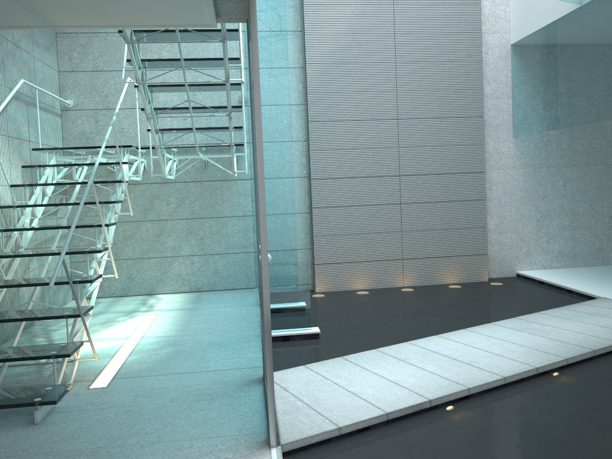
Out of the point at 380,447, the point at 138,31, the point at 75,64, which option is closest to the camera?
the point at 380,447

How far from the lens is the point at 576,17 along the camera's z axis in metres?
4.94

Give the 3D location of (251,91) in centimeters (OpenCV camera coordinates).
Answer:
(-28, -63, 278)

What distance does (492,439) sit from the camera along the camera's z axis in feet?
7.71

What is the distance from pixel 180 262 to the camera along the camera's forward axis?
19.0 ft

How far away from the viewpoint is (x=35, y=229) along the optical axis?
3.65 m

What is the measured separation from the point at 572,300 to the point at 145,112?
412cm

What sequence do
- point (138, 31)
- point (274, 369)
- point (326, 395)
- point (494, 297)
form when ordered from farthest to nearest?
point (494, 297)
point (138, 31)
point (274, 369)
point (326, 395)

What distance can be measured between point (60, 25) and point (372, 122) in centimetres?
362

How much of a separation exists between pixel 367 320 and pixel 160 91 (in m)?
2.58

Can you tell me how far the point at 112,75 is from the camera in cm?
564

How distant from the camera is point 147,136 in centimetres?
571

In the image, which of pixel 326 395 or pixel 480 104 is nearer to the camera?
pixel 326 395

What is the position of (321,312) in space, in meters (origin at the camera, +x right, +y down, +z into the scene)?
(0.15, 0.93, 4.89)

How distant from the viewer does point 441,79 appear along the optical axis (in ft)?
19.3

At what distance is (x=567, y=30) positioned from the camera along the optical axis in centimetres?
508

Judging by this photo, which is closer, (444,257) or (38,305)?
(38,305)

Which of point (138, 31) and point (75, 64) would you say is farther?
point (75, 64)

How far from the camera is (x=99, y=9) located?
258cm

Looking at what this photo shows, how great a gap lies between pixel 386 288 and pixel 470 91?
239cm

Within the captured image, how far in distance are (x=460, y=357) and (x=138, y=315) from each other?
9.60ft

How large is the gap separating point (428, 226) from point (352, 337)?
2.30 m

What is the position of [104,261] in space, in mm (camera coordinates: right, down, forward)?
(-1479, 369, 3884)
